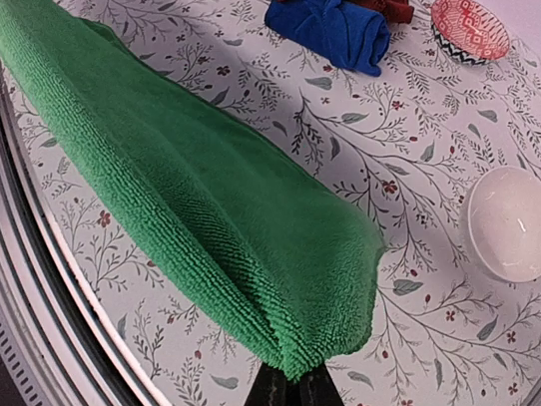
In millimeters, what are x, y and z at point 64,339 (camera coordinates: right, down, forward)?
(-232, 153, 314)

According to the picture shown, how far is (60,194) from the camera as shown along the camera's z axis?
0.364 m

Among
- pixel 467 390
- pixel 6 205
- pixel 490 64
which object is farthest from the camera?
pixel 490 64

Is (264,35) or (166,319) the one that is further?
(264,35)

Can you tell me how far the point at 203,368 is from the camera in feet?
0.995

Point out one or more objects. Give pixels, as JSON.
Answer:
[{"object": "green towel", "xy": [188, 196]}]

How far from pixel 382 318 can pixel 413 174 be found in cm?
15.8

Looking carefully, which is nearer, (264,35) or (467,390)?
(467,390)

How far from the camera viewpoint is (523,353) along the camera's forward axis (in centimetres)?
28.2

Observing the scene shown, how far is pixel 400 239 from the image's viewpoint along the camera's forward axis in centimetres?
32.9

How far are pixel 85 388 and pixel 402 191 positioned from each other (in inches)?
16.09

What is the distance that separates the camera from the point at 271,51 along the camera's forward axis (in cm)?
40.5

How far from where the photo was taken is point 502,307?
11.79 inches

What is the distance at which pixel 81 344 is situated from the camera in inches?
12.29

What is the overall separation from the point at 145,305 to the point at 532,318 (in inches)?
16.81

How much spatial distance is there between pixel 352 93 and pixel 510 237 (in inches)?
9.70

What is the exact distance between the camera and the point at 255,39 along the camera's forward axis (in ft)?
1.354

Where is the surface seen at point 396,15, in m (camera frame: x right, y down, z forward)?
(0.168, -0.254, 0.389)
